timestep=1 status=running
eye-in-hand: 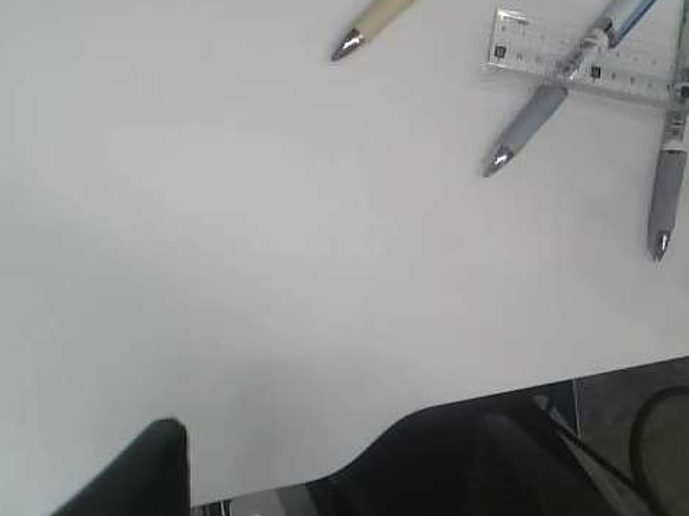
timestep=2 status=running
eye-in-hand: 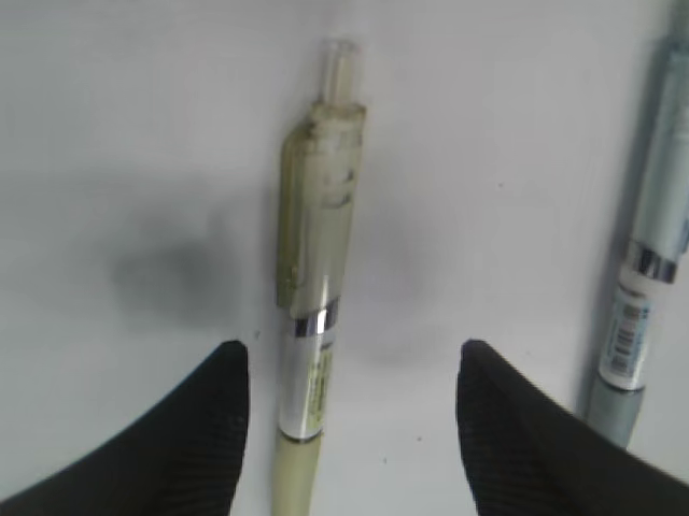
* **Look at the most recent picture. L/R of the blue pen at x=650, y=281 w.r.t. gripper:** right
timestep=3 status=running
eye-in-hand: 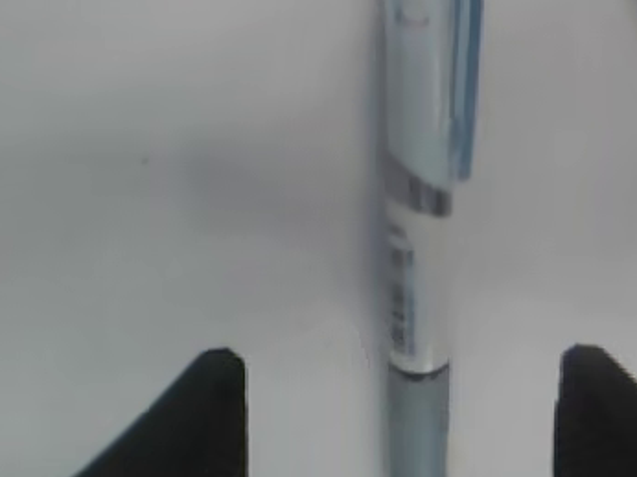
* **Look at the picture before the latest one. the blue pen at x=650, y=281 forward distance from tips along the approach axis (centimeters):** 1
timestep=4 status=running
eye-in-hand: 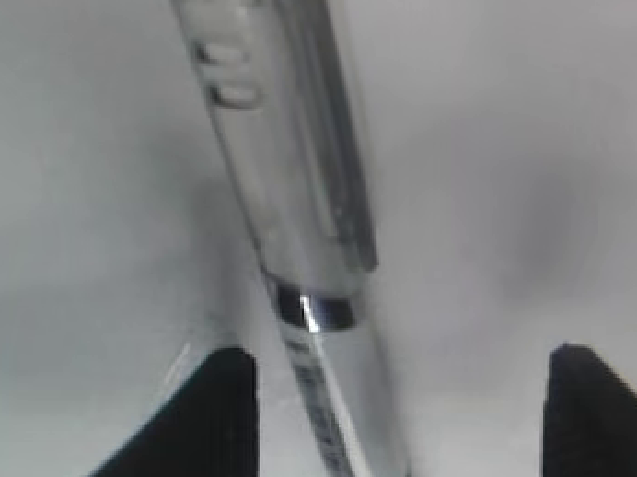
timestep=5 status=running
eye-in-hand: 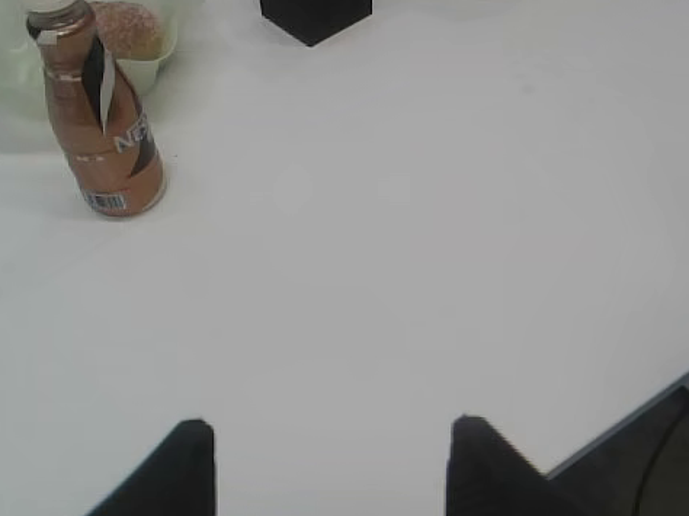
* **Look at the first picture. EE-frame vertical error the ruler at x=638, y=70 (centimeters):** up by 4
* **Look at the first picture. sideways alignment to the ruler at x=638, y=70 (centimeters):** right by 16
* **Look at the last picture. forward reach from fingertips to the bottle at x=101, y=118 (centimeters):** 33
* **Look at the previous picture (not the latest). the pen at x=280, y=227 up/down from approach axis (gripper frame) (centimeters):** up by 3
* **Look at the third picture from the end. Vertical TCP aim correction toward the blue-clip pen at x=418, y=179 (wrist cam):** up
